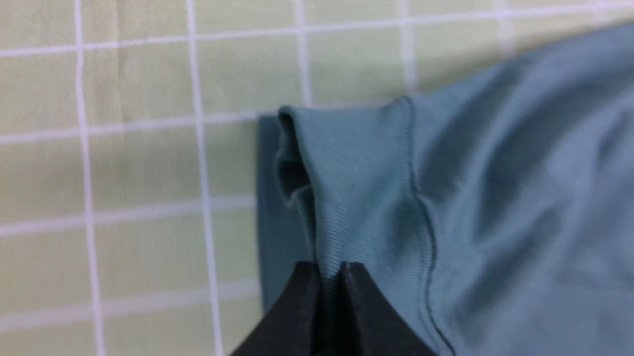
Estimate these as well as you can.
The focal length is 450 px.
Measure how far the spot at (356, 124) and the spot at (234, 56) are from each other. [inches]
Around 2.9 in.

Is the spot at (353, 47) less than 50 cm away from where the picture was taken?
yes

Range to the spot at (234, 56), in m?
It's 0.212 m away.

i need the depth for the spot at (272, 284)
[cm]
Depth: 19.7 cm.

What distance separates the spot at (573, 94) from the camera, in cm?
It's 18.7 cm away.

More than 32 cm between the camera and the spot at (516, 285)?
no

